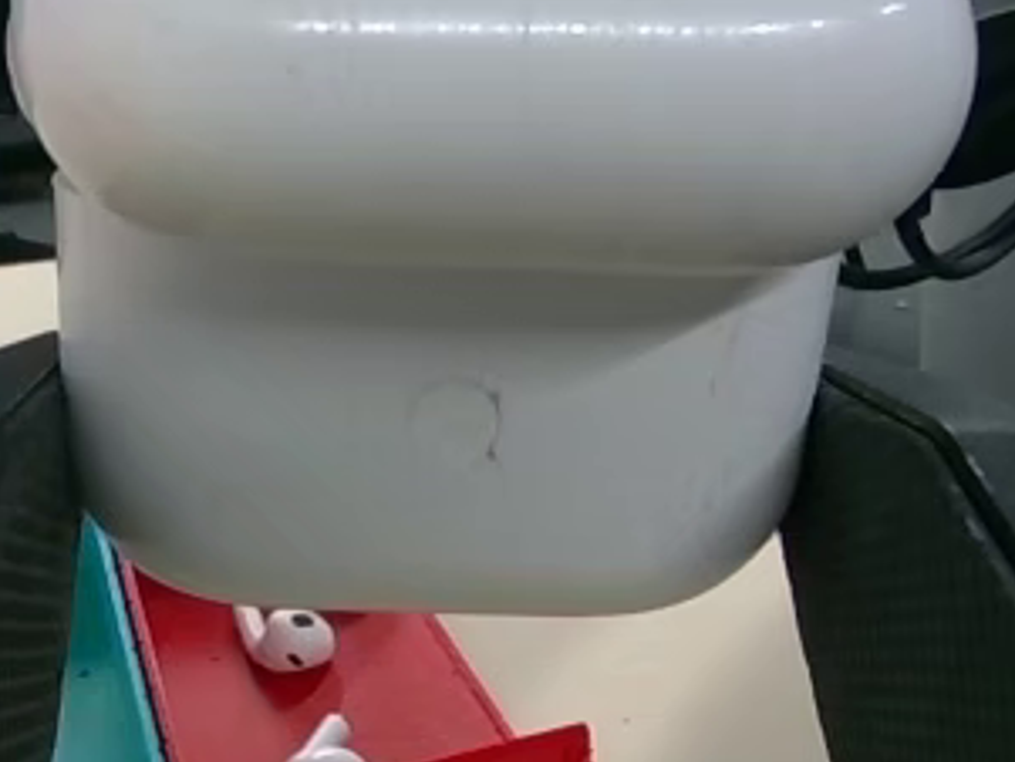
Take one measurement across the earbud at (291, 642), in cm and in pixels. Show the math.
Actual size ≈ 2.2 cm
Edges: (242, 639), (336, 645)
Size in the image = √((336 − 242)² + (645 − 639)²) = 94 px
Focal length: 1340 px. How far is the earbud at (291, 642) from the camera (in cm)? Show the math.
Depth = focal length × actual size / size in the image = 1340 × 2.2 / 94 = 31.4 cm
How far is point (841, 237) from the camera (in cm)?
7.4
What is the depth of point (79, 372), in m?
0.088
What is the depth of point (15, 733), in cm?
7.7
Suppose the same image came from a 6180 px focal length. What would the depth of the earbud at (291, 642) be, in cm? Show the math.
Depth = focal length × actual size / size in the image = 6180 × 2.2 / 94 = 144.6 cm
